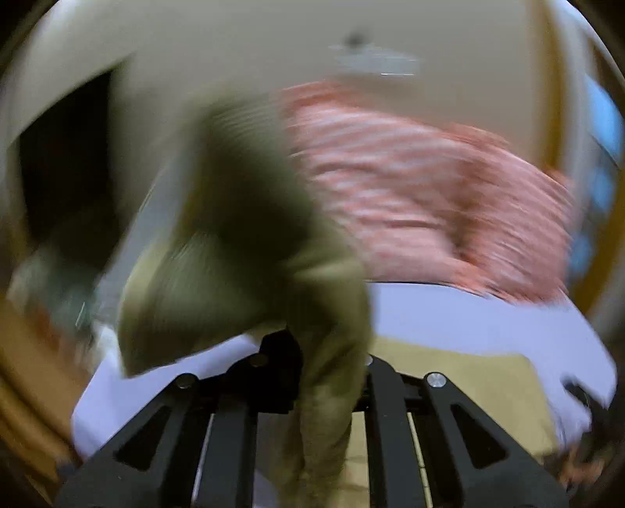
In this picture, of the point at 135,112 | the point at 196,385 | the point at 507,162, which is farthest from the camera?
the point at 135,112

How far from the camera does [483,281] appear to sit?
477 mm

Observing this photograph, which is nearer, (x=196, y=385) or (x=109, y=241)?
(x=196, y=385)

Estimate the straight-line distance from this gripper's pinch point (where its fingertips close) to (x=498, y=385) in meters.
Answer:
0.32

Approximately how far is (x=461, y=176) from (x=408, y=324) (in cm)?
42.2

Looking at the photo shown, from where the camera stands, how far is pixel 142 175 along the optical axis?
0.63 m

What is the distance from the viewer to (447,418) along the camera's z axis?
47mm

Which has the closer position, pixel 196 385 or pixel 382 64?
pixel 196 385

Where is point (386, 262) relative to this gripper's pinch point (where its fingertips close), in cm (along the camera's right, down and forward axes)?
(15.0, -2.1, 32.9)

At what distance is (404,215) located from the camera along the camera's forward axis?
0.49 meters

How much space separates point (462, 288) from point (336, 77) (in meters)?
0.59

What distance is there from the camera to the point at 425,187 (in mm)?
497

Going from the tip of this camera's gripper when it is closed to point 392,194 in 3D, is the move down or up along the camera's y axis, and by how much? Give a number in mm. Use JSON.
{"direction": "up", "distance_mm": 169}

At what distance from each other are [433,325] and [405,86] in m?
0.56

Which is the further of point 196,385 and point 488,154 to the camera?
point 488,154

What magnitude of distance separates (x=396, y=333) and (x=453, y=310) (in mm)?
158

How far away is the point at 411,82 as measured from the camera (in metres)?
0.46

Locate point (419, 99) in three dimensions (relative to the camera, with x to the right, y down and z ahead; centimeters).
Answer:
(27.8, -40.3, 47.7)

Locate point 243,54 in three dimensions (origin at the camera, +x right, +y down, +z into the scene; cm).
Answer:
(-18.0, -53.0, 45.0)

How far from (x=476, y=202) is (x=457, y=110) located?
25.9 cm

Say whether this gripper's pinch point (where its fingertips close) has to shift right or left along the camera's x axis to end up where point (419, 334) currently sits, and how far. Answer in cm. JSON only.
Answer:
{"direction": "right", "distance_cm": 17.3}

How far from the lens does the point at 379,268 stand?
18.16 inches

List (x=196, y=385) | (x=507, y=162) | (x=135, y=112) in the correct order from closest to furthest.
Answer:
(x=196, y=385) → (x=507, y=162) → (x=135, y=112)

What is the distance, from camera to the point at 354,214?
46.9cm

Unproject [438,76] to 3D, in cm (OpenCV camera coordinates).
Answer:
(33.7, -47.3, 43.4)

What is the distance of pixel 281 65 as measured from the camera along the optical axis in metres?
0.47

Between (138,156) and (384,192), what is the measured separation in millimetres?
759
